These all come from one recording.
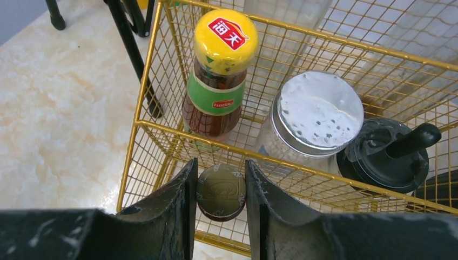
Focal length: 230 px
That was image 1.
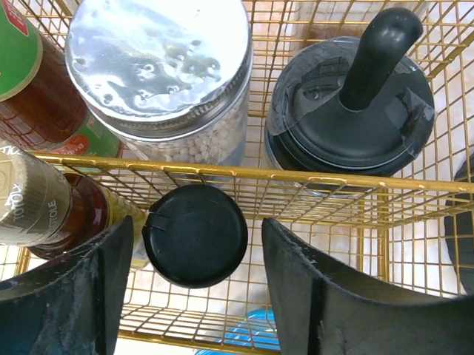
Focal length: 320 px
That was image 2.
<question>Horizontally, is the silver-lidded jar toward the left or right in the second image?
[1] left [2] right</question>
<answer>[1]</answer>
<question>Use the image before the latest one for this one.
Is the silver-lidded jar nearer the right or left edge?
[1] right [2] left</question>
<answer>[1]</answer>
